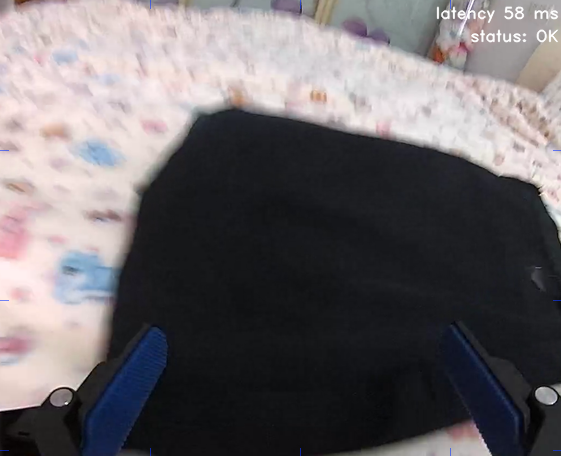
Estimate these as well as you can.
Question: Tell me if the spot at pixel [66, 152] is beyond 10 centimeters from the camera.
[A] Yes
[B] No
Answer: A

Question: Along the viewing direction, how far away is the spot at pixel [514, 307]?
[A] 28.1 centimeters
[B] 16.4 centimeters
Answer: B

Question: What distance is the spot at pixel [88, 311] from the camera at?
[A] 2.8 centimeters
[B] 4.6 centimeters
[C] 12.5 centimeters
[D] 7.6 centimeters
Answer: C

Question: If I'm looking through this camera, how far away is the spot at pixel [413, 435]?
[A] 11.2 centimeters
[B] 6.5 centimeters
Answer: A

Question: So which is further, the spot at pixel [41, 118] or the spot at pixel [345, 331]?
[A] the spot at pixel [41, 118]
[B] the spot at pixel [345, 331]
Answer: A

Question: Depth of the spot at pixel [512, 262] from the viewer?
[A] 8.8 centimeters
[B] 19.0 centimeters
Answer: B

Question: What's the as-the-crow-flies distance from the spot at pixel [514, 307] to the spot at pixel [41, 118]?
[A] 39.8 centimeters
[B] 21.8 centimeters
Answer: A

